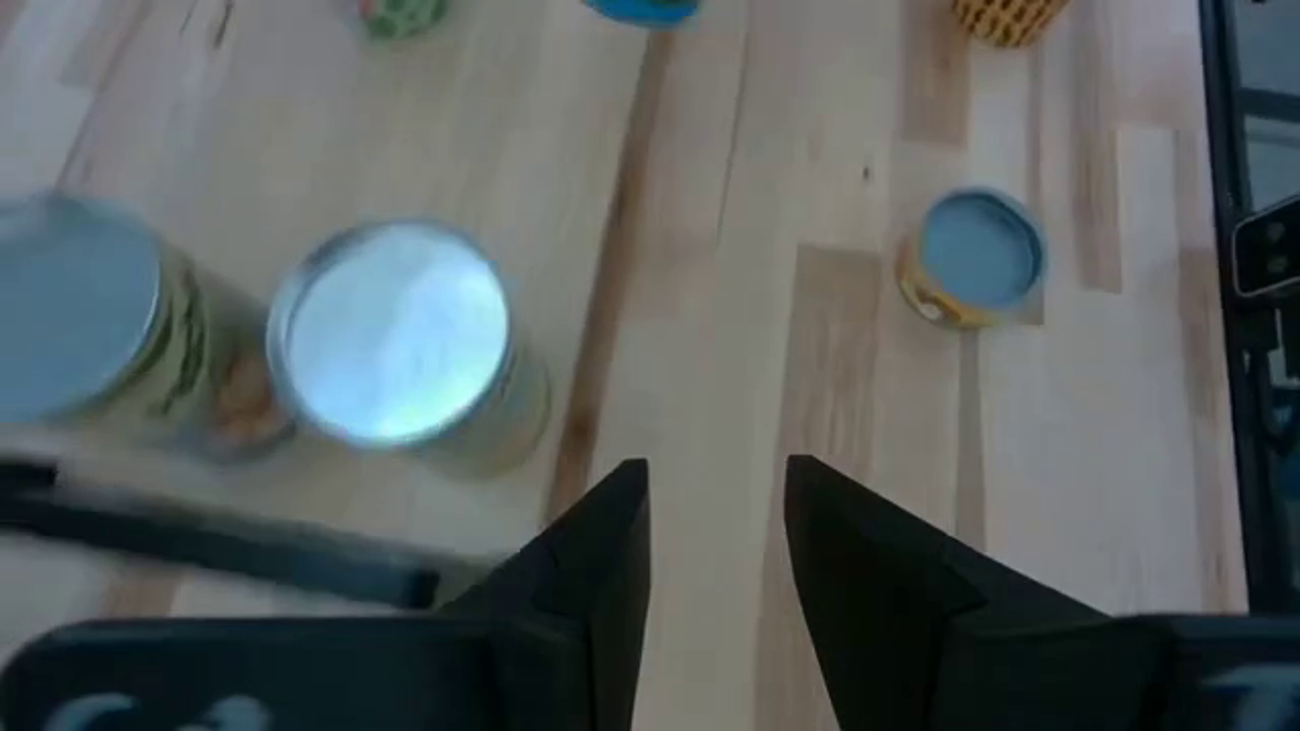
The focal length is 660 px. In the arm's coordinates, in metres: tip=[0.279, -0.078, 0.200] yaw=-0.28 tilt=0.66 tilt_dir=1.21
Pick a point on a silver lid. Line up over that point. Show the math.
Silver lid: at (391, 313)
Where the gripper would land: (652, 547)
Offset right in the picture ~ -0.082 m
Offset up in the picture ~ 0.058 m
Picture right, in the arm's axes = (cos(yaw), sin(yaw)) = (cos(-0.28), sin(-0.28)) = (0.961, -0.276)
Picture up, in the arm's axes = (-sin(yaw), cos(yaw)) = (0.276, 0.961)
Move = offset right * picture right + offset up * picture up = -0.082 * (0.961, -0.276) + 0.058 * (0.276, 0.961) = (-0.063, 0.078) m
New position = tip + move = (0.279, -0.078) + (-0.063, 0.078) = (0.216, 0.000) m
Length of the move = sqrt((-0.063)**2 + 0.078**2) = 0.100 m
Already lined up (within 0.02 m)? 0.100 >= 0.02, so no
